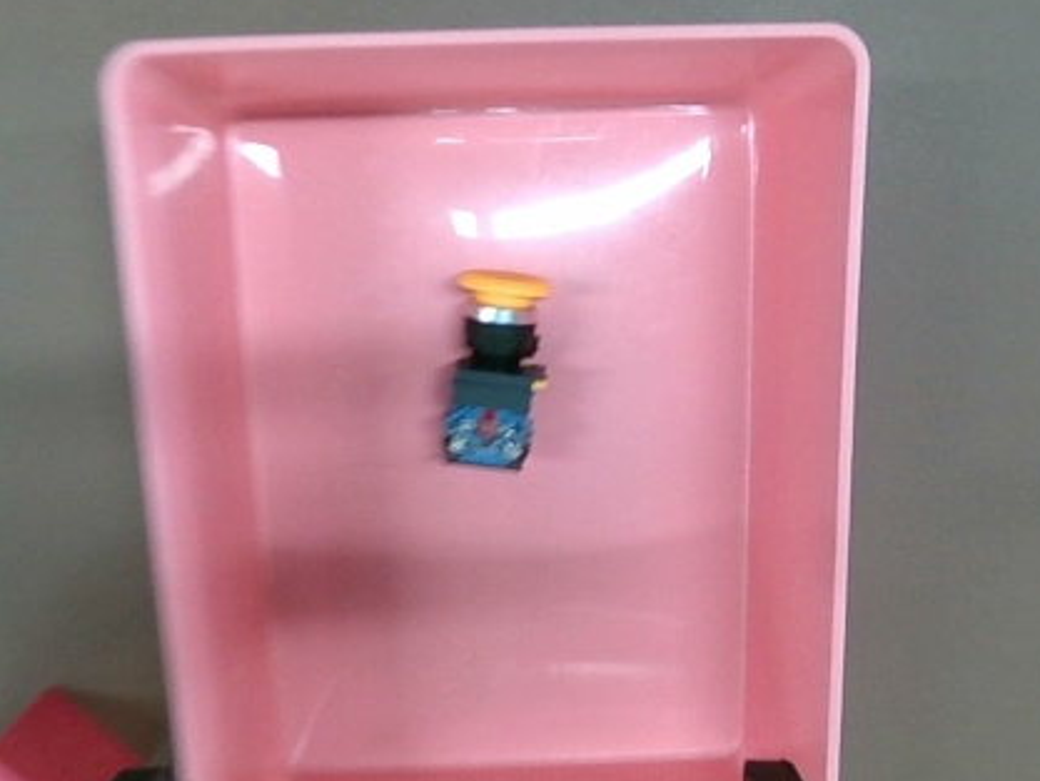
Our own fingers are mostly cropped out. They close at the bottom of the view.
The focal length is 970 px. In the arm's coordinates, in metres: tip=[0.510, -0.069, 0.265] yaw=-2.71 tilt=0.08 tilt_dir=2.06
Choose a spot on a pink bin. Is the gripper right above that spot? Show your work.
Pink bin: pixel (475, 697)
Where the gripper would land: (487, 465)
Offset right in the image ≈ -0.008 m
Offset up in the image ≈ -0.118 m
Image right, in the arm's axes = (cos(yaw), sin(yaw)) = (cos(-2.71), sin(-2.71)) = (-0.908, -0.418)
Image up, in the arm's axes = (-sin(yaw), cos(yaw)) = (0.418, -0.908)
Move = offset right * image right + offset up * image up = -0.008 * (-0.908, -0.418) + (-0.118) * (0.418, -0.908) = (-0.042, 0.110) m
New position = tip + move = (0.510, -0.069) + (-0.042, 0.110) = (0.468, 0.041) m
Distance to move = sqrt((-0.042)^2 + 0.110^2) = 0.118 m
Lined up (within 0.02 m)? 0.118 >= 0.02, so no
